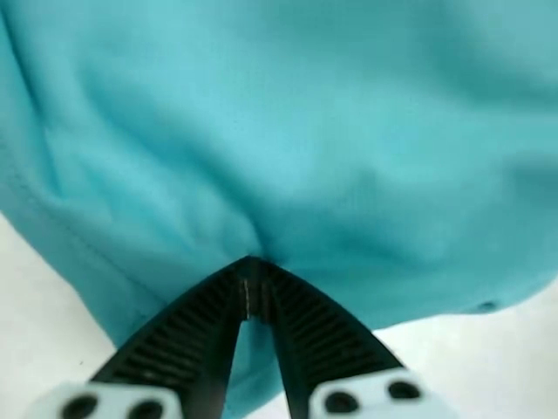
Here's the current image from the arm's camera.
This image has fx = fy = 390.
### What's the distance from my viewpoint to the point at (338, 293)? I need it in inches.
4.6 in

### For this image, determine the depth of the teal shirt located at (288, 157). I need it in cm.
10.9 cm

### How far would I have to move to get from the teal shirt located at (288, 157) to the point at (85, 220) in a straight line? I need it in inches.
2.4 in

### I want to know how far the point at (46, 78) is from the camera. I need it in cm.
10.6 cm

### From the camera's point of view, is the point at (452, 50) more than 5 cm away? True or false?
true

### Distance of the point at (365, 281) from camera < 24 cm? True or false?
true

